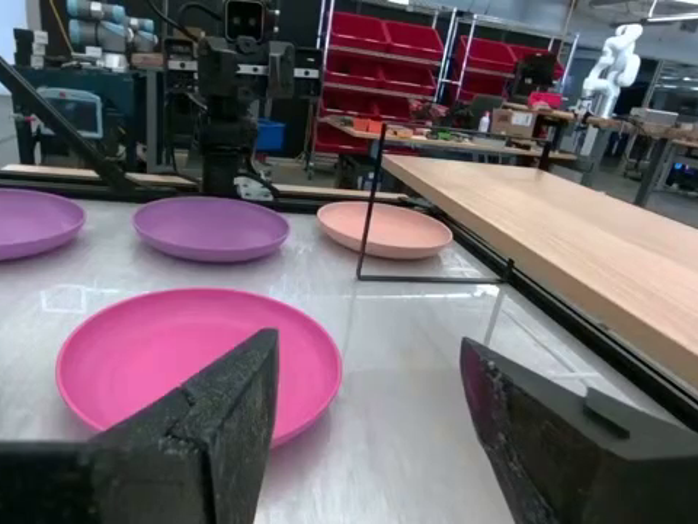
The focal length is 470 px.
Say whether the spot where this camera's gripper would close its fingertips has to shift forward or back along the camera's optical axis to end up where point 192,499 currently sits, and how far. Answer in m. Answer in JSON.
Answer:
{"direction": "back", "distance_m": 0.054}

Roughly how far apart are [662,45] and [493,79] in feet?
7.244

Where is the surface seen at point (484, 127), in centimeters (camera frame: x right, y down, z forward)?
(97.9, -97.4, 348.1)

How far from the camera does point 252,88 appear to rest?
1.788 feet

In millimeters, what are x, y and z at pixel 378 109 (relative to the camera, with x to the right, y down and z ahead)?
(252, -1322, 4128)

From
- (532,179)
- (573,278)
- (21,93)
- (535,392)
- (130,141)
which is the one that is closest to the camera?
(535,392)

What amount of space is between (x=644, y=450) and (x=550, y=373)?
0.409 m

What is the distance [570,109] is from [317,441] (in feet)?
12.869

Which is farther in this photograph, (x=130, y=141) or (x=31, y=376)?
(x=130, y=141)

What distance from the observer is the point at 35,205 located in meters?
0.540

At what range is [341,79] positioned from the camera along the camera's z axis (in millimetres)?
3938

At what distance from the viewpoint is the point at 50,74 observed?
85.81 inches

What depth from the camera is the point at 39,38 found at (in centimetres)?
223.5

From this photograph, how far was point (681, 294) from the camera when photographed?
23.8 cm

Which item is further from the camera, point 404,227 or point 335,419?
point 404,227

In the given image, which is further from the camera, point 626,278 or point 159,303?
point 159,303

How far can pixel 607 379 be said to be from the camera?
439 millimetres

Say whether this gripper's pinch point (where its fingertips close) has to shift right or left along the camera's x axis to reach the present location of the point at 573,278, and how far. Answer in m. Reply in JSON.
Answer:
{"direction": "right", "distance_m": 0.109}

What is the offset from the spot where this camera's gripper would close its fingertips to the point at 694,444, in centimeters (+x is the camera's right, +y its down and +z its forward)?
(4.0, 0.4, -4.9)

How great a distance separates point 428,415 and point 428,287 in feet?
0.748

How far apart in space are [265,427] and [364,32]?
13.911ft

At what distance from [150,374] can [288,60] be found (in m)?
0.371

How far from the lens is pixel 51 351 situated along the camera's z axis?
33.4 centimetres

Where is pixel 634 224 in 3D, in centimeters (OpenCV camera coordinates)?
(20.7, -2.7, 35.4)

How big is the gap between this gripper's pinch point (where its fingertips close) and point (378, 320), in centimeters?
36.0

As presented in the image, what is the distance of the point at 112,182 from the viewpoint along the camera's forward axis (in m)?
0.646

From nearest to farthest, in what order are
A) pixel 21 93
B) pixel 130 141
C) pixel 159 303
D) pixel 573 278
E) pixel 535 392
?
pixel 535 392 < pixel 573 278 < pixel 159 303 < pixel 21 93 < pixel 130 141
